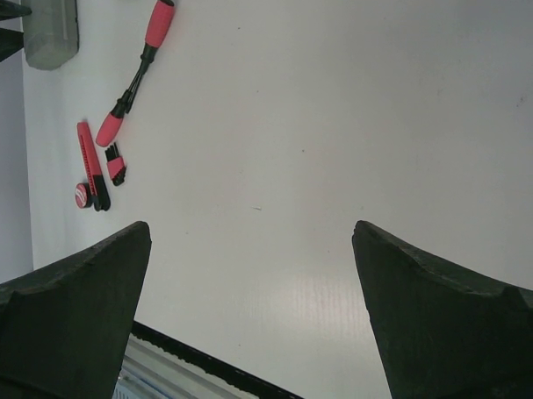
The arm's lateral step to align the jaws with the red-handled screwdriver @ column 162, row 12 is 10.2 cm to the left.
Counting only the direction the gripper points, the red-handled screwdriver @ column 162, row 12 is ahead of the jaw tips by 32.3 cm.
